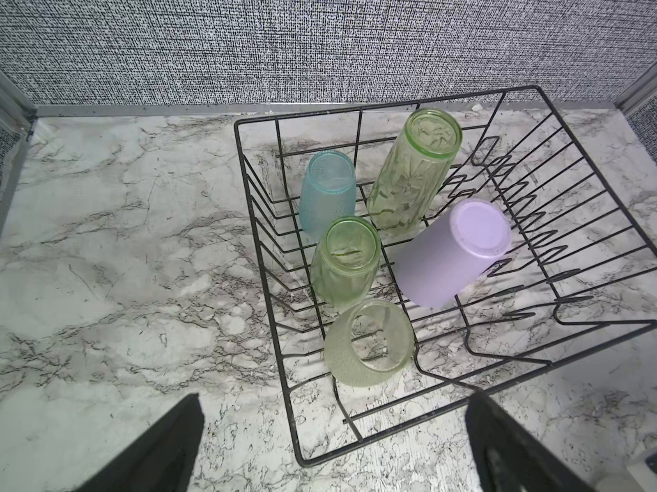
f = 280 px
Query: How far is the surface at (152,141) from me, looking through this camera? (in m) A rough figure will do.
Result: Approximately 0.44 meters.
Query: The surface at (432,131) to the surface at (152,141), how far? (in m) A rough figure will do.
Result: About 0.42 meters apart.
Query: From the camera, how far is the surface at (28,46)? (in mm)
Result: 411 millimeters, roughly.
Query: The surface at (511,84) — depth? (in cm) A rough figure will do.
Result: 57 centimeters or so.
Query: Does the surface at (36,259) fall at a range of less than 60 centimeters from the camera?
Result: yes
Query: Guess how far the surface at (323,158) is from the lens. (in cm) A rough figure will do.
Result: It's 31 centimeters away.
